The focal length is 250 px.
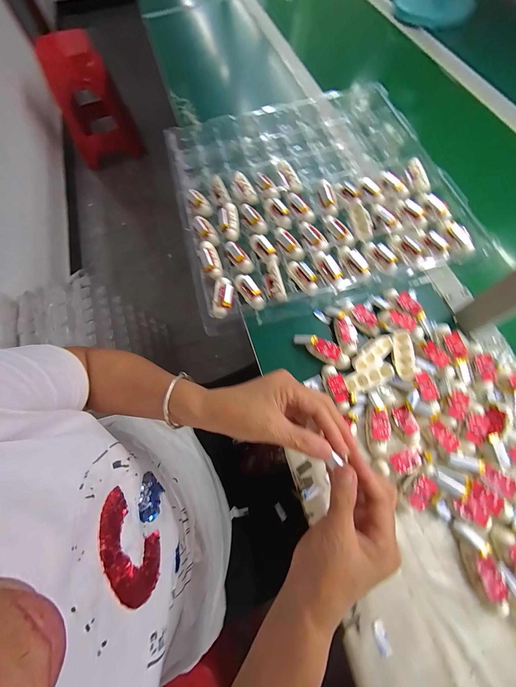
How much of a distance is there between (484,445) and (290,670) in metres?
0.297

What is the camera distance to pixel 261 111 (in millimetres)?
520

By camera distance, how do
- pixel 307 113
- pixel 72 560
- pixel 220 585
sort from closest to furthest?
pixel 72 560
pixel 220 585
pixel 307 113

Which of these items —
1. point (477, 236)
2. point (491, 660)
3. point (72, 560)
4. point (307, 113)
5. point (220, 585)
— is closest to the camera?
point (72, 560)

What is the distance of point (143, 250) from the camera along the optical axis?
1.402m

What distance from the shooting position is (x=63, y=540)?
184mm

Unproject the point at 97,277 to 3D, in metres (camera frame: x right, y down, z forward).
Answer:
(-0.874, -0.360, 1.383)

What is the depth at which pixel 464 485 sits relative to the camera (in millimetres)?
280

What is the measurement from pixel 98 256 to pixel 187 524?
1.552 m

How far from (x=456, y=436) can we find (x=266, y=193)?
0.466 meters

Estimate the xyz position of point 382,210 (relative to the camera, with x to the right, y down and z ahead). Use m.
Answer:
(0.209, -0.224, 0.427)

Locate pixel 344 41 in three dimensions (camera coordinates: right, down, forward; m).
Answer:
(0.390, -1.364, 1.145)

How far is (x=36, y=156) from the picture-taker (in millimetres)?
864

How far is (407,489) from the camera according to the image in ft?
0.955

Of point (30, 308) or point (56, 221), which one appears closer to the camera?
point (30, 308)

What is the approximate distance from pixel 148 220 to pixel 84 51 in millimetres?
793

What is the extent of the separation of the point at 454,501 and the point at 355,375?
16.9 cm

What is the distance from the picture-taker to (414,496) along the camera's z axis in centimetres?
28.4

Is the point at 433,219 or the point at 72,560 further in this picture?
the point at 433,219

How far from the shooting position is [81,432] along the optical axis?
24.4cm

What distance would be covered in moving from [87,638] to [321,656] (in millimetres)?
175

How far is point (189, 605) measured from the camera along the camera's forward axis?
29.5 centimetres

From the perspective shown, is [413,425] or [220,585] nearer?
[413,425]
